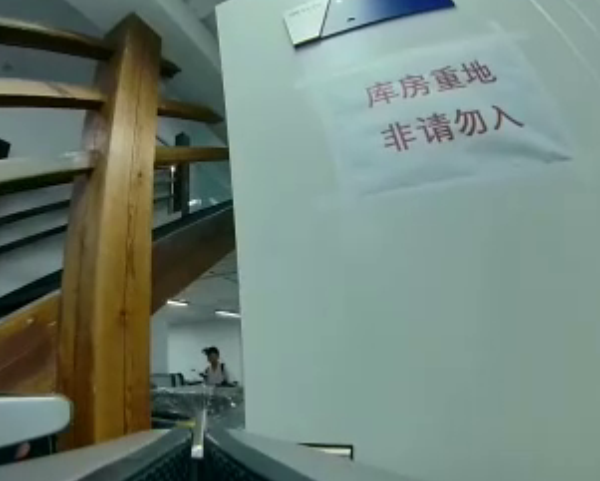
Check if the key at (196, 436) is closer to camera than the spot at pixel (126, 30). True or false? True
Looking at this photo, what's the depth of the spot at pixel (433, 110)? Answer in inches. 16.0 in
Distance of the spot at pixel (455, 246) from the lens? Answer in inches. 13.7 in
